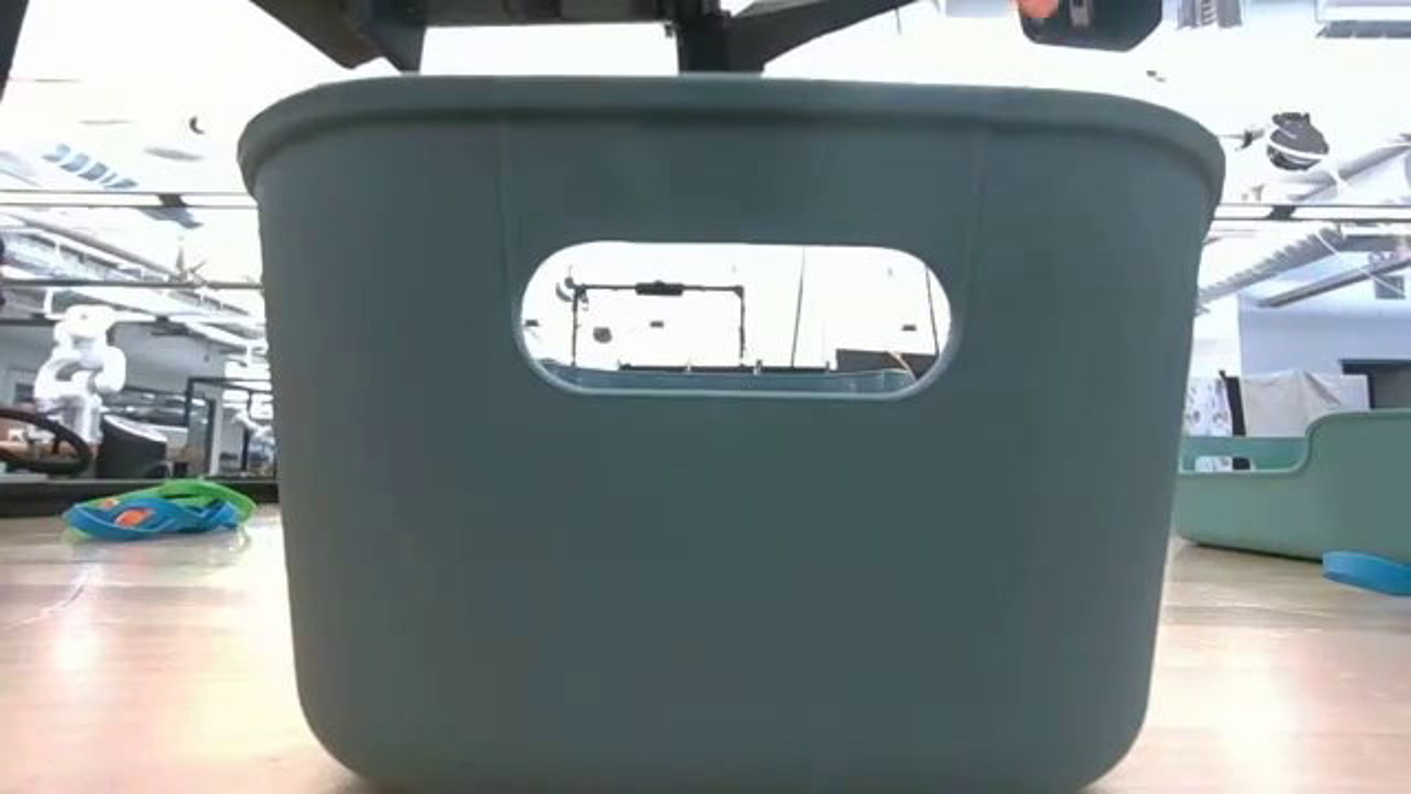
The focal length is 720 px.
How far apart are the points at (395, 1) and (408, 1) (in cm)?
0.6
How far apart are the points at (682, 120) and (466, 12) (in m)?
0.10
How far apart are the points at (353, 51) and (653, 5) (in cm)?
15.2
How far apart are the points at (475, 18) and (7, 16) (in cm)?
30.0
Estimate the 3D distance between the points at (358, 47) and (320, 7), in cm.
2.5
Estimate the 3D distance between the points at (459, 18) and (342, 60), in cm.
7.8
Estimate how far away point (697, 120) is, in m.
0.28
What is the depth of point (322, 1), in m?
0.29
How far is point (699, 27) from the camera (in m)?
0.27
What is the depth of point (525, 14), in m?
0.27
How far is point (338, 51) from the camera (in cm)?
32.0
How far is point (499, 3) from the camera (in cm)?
27.5
